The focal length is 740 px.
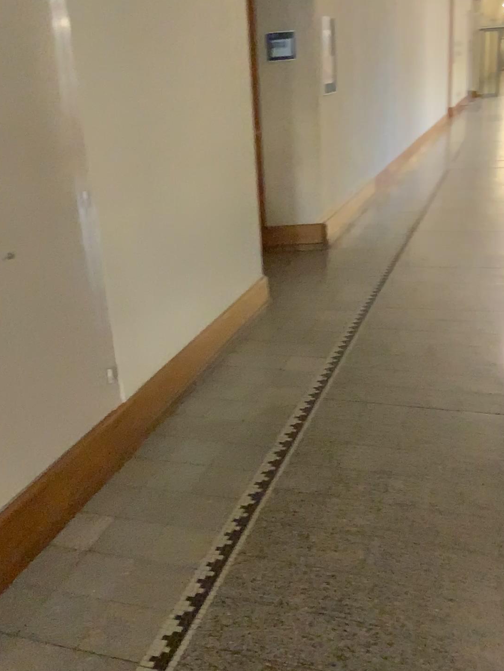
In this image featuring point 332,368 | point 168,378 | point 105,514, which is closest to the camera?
point 105,514

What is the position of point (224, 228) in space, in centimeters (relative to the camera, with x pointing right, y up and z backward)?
(-15, 58, -399)

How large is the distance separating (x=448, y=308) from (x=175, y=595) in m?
2.87

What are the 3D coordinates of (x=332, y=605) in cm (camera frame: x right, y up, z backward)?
(23, -78, -217)

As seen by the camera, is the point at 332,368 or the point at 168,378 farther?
the point at 332,368

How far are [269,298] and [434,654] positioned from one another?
317cm

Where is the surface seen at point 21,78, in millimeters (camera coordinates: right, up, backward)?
(-718, 802, -2282)

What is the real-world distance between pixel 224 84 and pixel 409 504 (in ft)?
7.87

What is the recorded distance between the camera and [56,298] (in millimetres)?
2552

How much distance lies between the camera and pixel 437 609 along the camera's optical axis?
6.98ft

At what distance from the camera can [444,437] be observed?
3062 millimetres

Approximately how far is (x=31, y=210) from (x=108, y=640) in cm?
132

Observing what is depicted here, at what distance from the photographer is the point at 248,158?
4.28m

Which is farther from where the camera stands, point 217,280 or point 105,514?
point 217,280

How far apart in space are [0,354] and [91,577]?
2.48ft

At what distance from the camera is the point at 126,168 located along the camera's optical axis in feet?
9.66

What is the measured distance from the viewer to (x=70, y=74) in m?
2.53

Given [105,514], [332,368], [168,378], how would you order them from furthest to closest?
[332,368] > [168,378] > [105,514]

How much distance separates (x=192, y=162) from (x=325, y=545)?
1970mm

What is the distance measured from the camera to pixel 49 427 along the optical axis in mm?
2560

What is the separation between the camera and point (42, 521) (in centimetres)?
251

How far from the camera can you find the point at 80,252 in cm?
268
